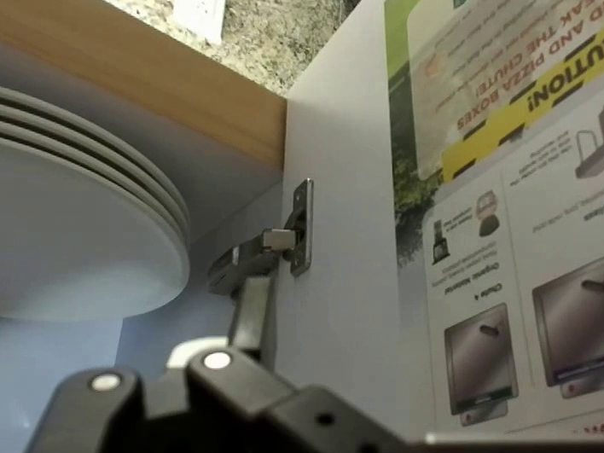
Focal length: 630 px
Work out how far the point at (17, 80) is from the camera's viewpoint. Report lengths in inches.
14 inches
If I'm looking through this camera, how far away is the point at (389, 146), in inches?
13 inches
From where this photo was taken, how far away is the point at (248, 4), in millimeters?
938 millimeters
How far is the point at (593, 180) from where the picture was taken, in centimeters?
21 centimeters
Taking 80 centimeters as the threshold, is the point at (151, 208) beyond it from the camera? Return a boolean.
false
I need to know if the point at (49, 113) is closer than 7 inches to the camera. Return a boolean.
false
